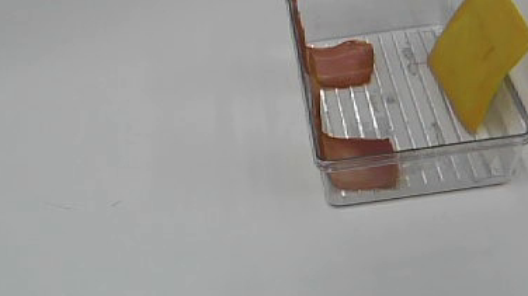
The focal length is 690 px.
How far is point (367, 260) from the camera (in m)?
0.427
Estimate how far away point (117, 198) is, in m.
0.476
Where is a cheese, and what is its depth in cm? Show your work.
Pixel: (487, 37)
Opposite edges: (448, 97), (512, 0)
Span in the image = √((512 - 448)² + (97 - 0)²) = 116 px
Physical span ≈ 7.9 cm
Distance from the camera = focal length · physical span / span in the image = 690 · 7.9 / 116 = 47.0 cm
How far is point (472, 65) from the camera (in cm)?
47.9
